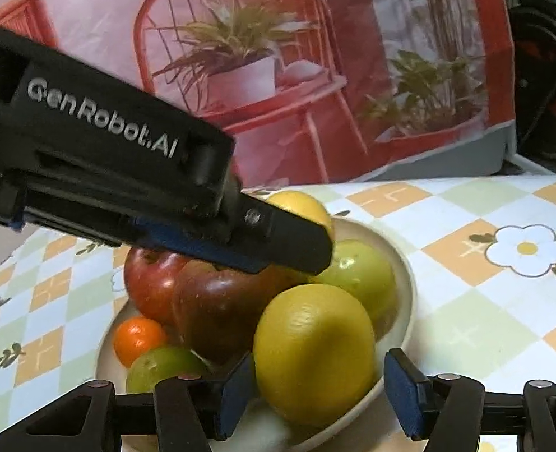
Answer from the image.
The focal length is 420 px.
Give me the range from the camera to the spot at pixel [208, 293].
a: 10.3 cm
b: 14.4 cm
c: 20.3 cm

c

Give me the range from the camera to the plate located at [394, 317].
a: 20.6 cm
b: 10.8 cm

a

Give me the range from the camera to the spot at pixel [538, 179].
a: 3.4 cm
b: 7.1 cm
c: 30.2 cm
d: 14.6 cm

c

Give me the range from the camera to the spot at pixel [432, 151].
a: 102.9 cm
b: 73.0 cm

a

Give me the range from the camera to the spot at pixel [421, 155].
a: 66.6 cm
b: 102.4 cm

b

Give me the range from the camera to the spot at pixel [162, 68].
a: 77.9 cm
b: 368.9 cm
c: 35.8 cm
d: 169.6 cm

a

Which of the spot at pixel [124, 31] and the spot at pixel [412, 12] is at the front, depth-wise?
a: the spot at pixel [124, 31]
b: the spot at pixel [412, 12]

a

